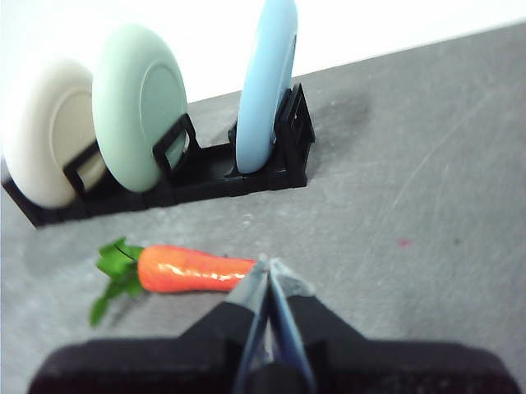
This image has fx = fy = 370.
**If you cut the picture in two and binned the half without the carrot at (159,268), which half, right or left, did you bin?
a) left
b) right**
b) right

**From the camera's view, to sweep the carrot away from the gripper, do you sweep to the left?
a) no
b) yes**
b) yes

